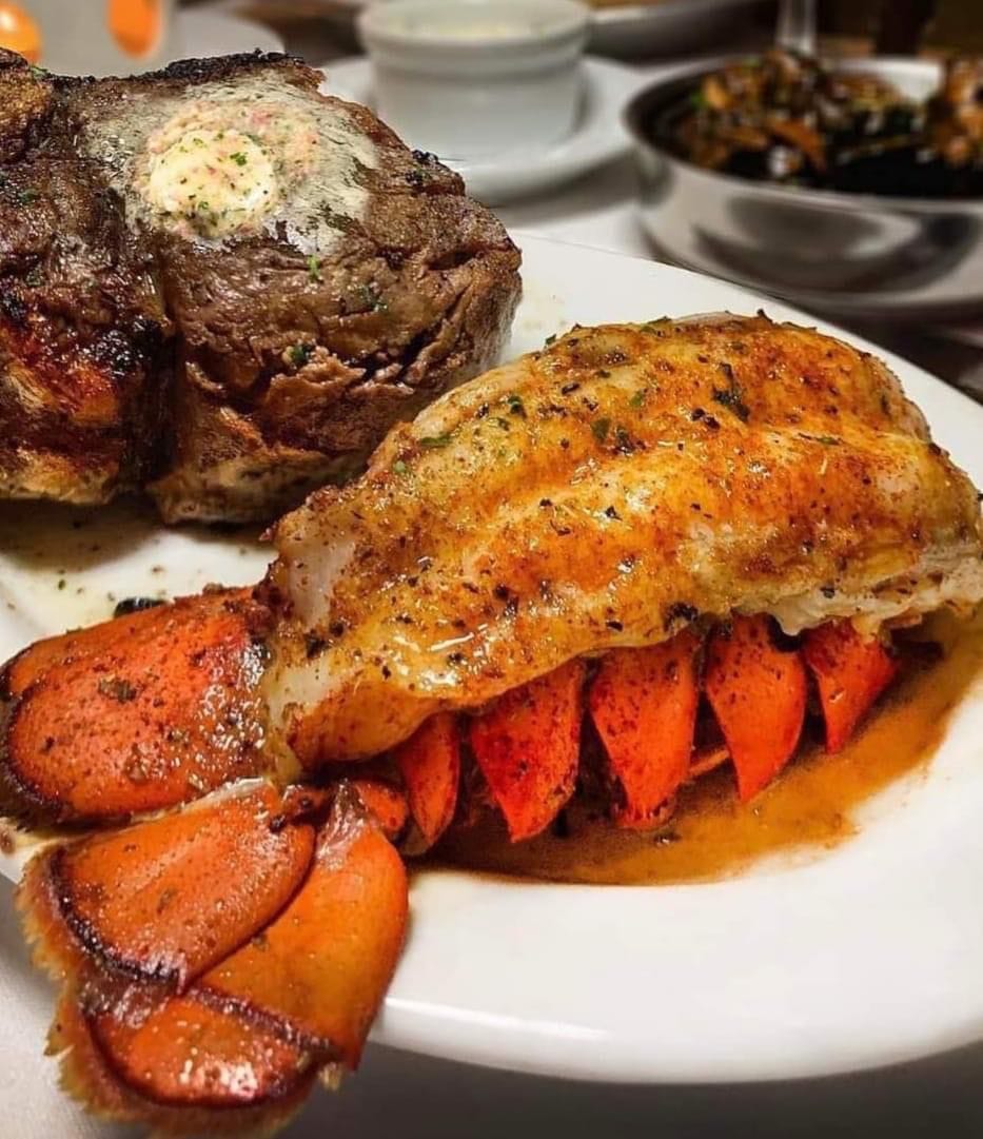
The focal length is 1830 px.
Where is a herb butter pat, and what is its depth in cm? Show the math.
Position in the image: (213, 180)
Opposite edges: (149, 178), (278, 183)
Size in pixels = sqrt((278 - 149)^2 + (183 - 178)^2) = 129 px
Physical size: about 3.4 cm
Distance = focal length * physical size / size in pixels = 1830 * 3.4 / 129 = 48.2 cm
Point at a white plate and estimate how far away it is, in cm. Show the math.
Position in the image: (531, 165)
Opposite edges: (326, 87), (629, 140)
Size in pixels = sqrt((629 - 326)^2 + (140 - 87)^2) = 308 px
Physical size: about 12.8 cm
Distance = focal length * physical size / size in pixels = 1830 * 12.8 / 308 = 76.1 cm
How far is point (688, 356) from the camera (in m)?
0.438
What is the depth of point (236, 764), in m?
0.408
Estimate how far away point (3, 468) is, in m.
0.479
